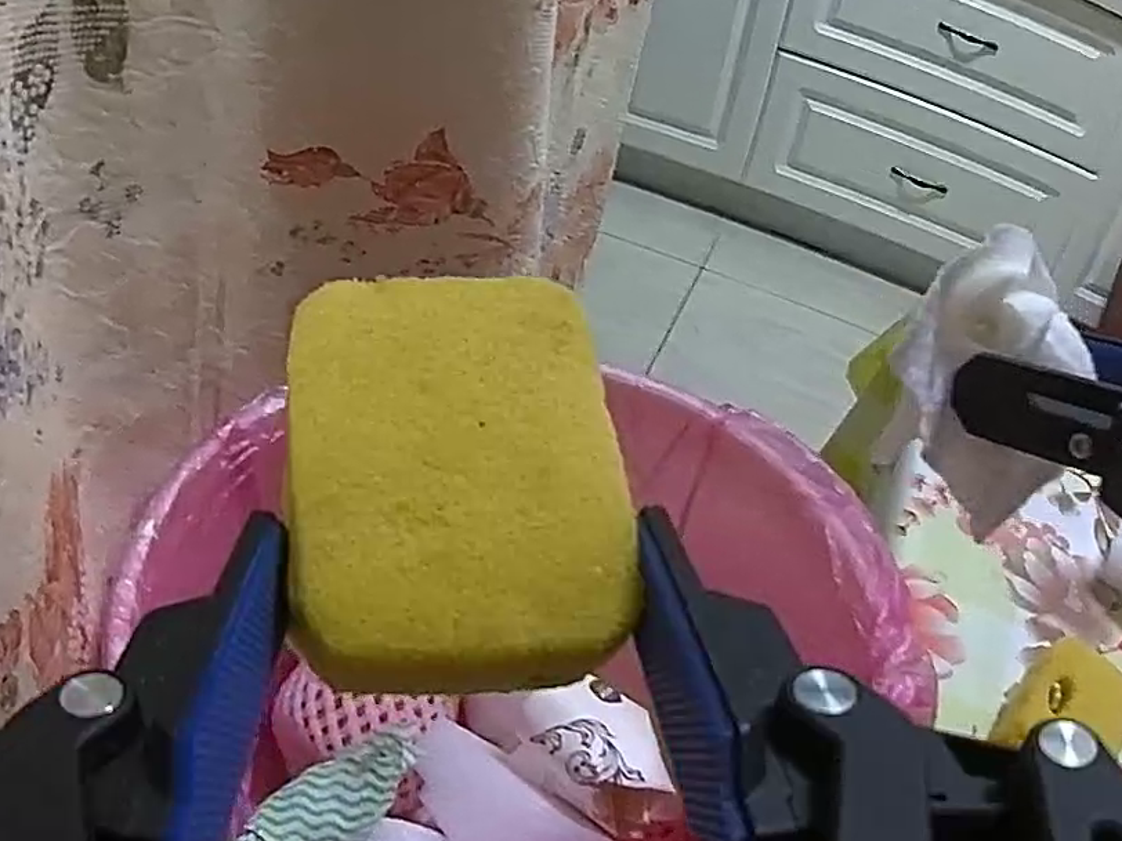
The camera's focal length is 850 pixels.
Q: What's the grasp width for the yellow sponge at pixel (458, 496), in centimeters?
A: 4.7 cm
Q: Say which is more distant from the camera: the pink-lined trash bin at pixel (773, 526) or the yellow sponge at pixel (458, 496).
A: the pink-lined trash bin
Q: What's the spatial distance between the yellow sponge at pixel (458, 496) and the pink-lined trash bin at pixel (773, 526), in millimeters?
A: 212 mm
